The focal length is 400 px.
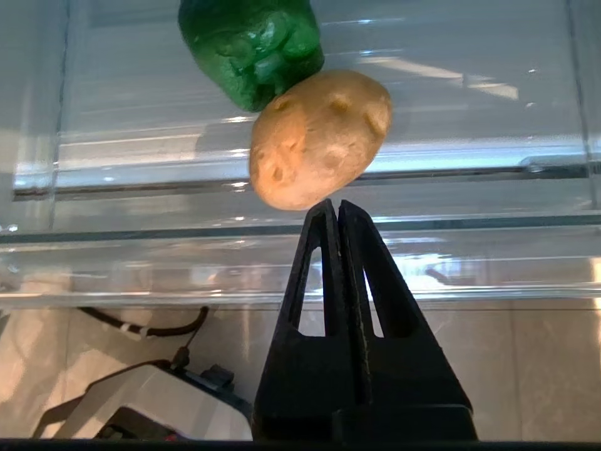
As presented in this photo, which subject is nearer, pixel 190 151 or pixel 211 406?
pixel 190 151

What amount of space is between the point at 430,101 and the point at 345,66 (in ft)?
0.212

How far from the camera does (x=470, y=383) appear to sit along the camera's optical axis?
3.188 ft

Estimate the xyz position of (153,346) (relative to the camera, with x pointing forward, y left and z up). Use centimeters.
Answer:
(116.6, 42.5, -34.8)

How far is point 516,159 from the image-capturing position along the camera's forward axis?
30.1cm

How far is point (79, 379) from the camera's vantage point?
118.3 centimetres

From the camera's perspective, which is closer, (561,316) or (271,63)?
(271,63)

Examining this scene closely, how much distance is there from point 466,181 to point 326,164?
153 mm

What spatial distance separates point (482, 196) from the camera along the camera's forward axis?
1.054 ft

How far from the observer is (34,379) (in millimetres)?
1201

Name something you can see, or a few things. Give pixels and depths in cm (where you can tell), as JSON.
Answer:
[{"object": "potato", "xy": [318, 138], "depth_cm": 22.1}, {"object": "clear fridge drawer", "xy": [464, 251]}]

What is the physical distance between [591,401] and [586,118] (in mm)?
957

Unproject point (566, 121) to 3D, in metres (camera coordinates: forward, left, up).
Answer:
(0.277, -0.183, 0.072)

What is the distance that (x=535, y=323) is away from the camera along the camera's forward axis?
3.187ft

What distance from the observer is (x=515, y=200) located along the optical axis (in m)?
0.319

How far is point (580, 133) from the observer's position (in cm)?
27.8

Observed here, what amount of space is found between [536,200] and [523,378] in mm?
829

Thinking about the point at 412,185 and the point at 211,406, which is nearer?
the point at 412,185
